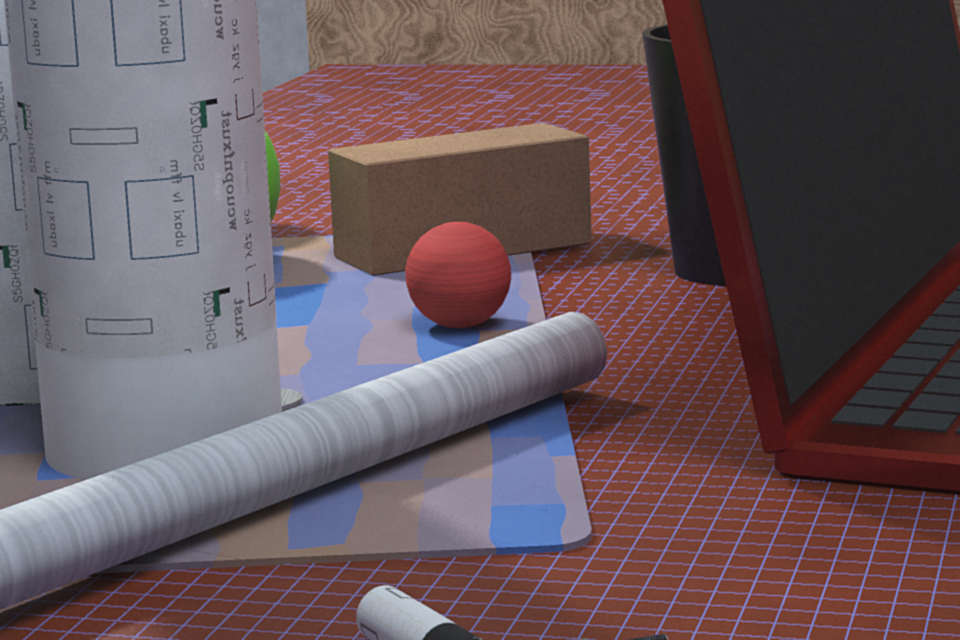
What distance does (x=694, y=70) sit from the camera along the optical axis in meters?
0.669

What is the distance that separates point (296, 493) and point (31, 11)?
0.161 metres

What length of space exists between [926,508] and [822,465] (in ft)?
0.120

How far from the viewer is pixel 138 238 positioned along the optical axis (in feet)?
2.240

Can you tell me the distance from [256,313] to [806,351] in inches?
6.70

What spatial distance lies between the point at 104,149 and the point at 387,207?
28.3cm

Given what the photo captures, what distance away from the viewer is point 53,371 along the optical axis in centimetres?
70.7

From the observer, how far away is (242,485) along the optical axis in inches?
25.65

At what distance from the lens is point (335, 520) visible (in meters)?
0.663

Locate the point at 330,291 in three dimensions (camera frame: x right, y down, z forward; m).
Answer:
(-0.060, -0.012, 0.931)

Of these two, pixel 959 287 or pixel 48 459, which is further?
pixel 959 287

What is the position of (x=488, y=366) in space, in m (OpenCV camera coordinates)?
(0.003, 0.015, 0.735)

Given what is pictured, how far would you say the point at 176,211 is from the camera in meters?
0.684

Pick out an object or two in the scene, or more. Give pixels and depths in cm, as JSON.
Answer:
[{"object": "ball", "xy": [458, 275], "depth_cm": 84.5}]

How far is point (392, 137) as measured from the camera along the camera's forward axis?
1.284m

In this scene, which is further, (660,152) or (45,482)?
(660,152)

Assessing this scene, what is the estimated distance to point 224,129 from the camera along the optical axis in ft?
2.257
